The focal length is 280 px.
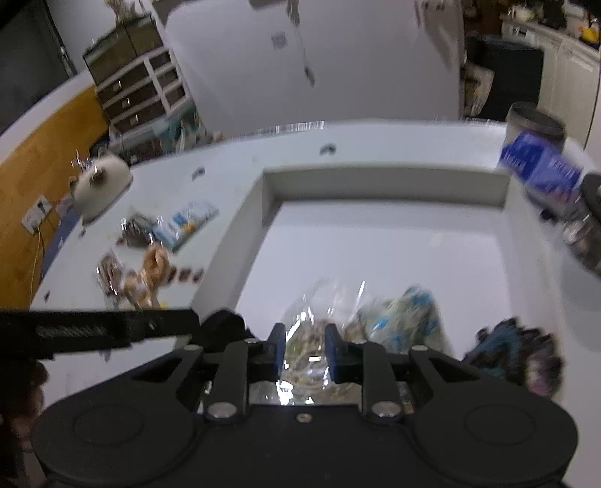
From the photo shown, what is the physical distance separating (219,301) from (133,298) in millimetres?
121

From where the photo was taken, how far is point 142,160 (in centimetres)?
100.2

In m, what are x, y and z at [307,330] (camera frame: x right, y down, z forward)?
(0.001, 0.061, 0.241)

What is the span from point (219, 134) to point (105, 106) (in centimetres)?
60.2

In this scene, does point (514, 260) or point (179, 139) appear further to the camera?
point (179, 139)

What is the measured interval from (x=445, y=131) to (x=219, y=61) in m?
1.003

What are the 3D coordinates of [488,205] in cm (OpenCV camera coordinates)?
(22.7, -6.9, 29.1)

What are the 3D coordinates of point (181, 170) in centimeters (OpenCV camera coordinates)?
(-27.3, -19.9, 54.8)

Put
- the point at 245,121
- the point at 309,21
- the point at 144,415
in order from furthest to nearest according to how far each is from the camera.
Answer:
the point at 245,121 → the point at 309,21 → the point at 144,415

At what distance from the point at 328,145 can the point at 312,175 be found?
0.148 m

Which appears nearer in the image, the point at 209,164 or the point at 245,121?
the point at 209,164

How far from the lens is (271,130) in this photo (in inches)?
46.23

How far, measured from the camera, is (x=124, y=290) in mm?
290

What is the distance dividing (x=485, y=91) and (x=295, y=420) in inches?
50.79

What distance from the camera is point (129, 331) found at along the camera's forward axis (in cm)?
11.4

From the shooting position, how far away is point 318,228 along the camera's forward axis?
0.336 metres

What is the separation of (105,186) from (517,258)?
790mm

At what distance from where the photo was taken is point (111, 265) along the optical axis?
384 mm

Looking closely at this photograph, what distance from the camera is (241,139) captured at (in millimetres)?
560

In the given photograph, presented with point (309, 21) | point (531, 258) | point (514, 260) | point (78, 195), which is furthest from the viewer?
point (309, 21)

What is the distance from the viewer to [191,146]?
112.2cm

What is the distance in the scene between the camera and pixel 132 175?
2.084 feet

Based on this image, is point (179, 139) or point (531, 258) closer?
point (531, 258)
